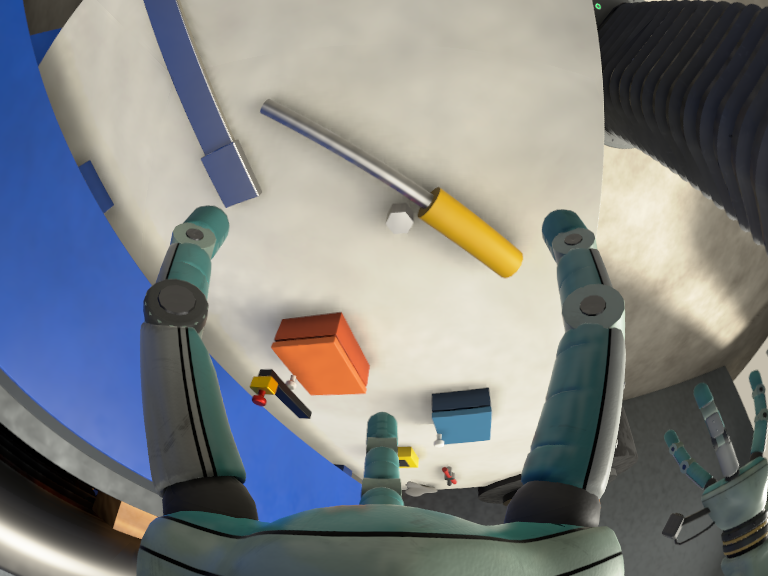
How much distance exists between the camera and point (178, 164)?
0.348m

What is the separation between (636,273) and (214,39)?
1.956 metres

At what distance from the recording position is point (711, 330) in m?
1.567

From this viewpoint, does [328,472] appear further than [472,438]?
Yes

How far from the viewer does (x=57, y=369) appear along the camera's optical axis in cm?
23.4

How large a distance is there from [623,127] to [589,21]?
57.1 centimetres

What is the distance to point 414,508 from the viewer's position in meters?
0.031

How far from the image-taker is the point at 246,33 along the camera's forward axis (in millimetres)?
237

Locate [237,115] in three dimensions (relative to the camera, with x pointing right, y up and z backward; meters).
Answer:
(-0.176, 0.208, -0.305)

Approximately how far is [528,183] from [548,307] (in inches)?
8.98

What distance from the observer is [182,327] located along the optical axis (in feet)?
0.202

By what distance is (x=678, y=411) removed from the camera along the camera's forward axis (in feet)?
6.256

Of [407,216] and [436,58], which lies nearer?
[436,58]

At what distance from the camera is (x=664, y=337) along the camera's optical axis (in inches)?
65.22

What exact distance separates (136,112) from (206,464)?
1.609 feet

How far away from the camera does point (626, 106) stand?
1.444ft

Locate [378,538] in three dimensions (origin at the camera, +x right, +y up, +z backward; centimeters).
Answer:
(-0.1, -2.3, -2.2)

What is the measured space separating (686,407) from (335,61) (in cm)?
377.6

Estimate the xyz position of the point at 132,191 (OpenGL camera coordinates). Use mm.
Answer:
(-414, 159, -376)

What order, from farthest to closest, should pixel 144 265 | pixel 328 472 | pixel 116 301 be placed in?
pixel 328 472 → pixel 144 265 → pixel 116 301

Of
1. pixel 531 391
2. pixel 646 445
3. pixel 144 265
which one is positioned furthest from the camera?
pixel 646 445

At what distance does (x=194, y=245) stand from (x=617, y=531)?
3110mm

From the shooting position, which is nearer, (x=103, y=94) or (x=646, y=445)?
(x=103, y=94)
